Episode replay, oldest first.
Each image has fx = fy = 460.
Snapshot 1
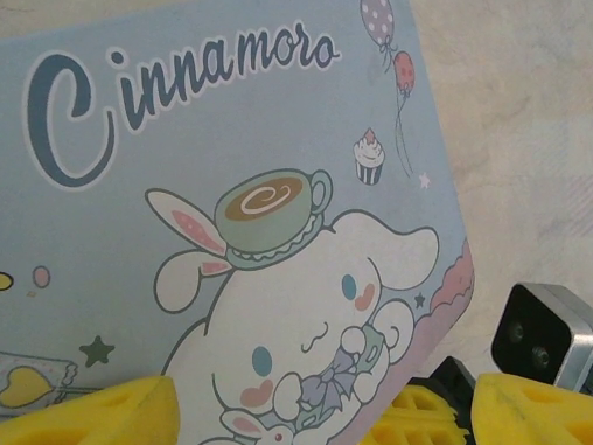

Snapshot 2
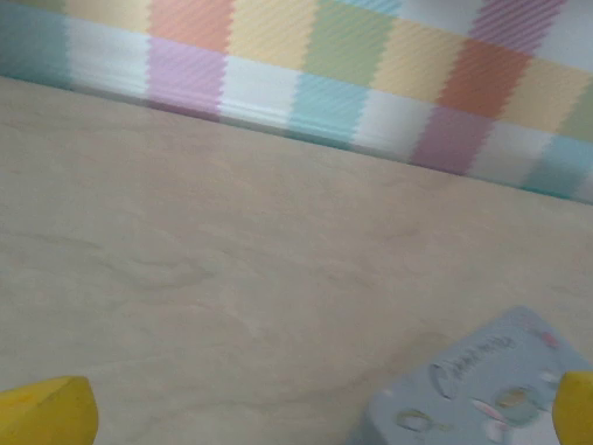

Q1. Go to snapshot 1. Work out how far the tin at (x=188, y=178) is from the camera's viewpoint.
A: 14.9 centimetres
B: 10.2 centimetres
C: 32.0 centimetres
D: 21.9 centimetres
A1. B

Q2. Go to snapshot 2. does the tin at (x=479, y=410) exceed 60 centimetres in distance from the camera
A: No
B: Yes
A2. A

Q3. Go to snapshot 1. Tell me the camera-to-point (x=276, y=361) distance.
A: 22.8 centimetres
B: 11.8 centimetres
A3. B

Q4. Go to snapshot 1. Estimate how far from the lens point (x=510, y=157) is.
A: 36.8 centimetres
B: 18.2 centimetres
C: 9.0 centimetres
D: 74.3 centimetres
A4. A

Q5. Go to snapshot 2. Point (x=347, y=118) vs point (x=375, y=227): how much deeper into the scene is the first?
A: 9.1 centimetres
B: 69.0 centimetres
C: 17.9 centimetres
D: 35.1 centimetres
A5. A

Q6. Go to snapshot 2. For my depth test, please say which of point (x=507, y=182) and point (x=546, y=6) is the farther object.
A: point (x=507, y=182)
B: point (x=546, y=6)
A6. A

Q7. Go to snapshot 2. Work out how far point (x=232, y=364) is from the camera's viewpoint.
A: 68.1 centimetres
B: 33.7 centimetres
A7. B

